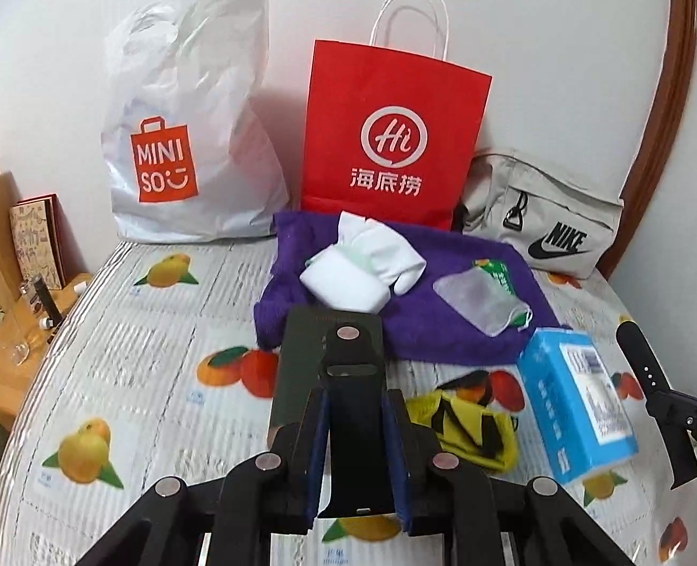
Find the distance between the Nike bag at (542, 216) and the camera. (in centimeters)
The Nike bag at (542, 216) sits about 44.8 cm away.

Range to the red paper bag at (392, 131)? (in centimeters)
38.7 cm.

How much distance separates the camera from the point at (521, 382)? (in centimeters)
Roughly 31.0 cm.

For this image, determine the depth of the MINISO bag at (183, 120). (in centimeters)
It's roughly 28.4 cm from the lens.

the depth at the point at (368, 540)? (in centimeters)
The camera is 17.9 cm from the point at (368, 540).

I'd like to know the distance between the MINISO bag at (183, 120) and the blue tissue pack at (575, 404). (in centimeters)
46.7 cm or so.

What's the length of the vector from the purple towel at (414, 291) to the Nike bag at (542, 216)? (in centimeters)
Best guess: 26.1 cm.

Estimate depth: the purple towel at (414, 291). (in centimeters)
Close to 39.4 cm.

